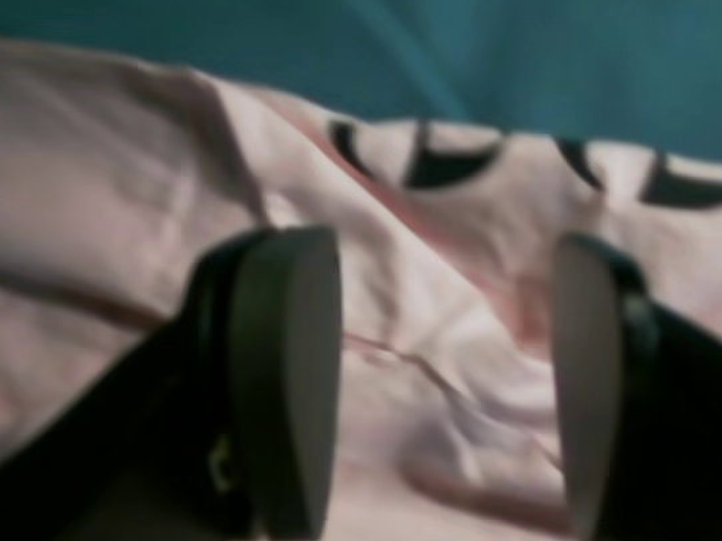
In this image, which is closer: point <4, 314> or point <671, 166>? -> point <671, 166>
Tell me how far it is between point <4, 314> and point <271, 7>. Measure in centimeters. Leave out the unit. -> 14
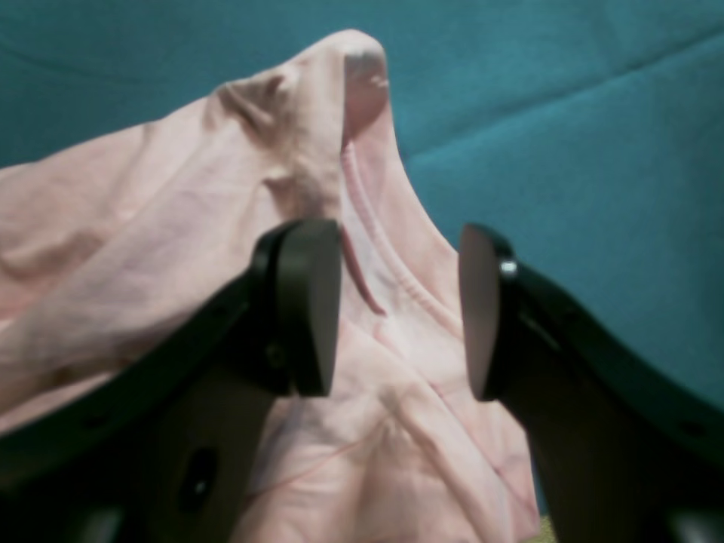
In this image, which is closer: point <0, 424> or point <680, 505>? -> point <680, 505>
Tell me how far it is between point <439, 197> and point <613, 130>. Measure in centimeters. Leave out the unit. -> 9
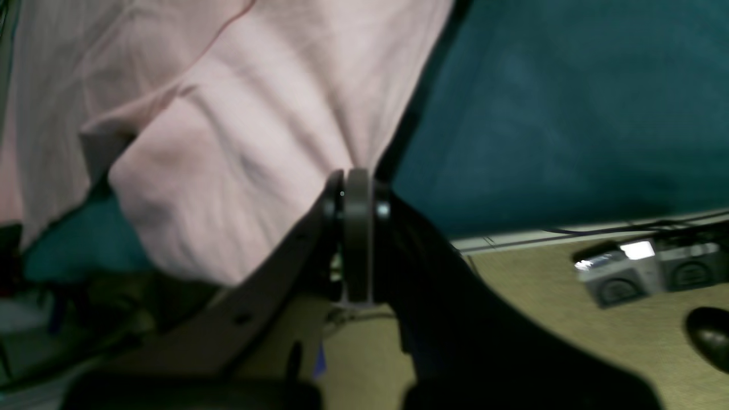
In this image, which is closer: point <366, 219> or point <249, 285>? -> point <249, 285>
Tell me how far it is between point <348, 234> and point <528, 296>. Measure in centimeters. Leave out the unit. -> 86
